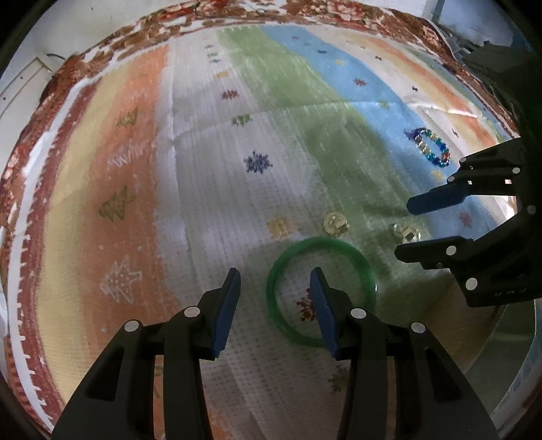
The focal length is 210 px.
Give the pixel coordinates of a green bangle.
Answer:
[359,257]

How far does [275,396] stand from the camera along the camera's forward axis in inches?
3.89

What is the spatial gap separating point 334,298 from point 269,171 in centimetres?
11.3

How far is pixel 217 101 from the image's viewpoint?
201 mm

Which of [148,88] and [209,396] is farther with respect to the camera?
[148,88]

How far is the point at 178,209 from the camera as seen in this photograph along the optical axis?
147 millimetres

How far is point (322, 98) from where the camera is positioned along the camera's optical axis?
0.21m

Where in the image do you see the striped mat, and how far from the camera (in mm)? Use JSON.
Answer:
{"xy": [203, 169], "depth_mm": 163}

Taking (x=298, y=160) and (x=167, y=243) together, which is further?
(x=298, y=160)

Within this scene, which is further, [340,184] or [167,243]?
[340,184]

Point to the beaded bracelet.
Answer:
(430,149)

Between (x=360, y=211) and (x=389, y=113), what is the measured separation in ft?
0.54

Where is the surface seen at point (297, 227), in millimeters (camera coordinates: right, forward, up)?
(16, 147, -3)

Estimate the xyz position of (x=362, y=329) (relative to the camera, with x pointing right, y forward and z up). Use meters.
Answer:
(0.033, 0.066, -0.040)

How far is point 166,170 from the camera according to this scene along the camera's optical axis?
16.2cm

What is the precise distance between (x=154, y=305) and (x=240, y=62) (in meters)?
0.33

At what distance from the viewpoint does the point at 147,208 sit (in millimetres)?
146

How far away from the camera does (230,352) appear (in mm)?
109

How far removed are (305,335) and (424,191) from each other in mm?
175

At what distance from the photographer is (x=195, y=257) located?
133mm
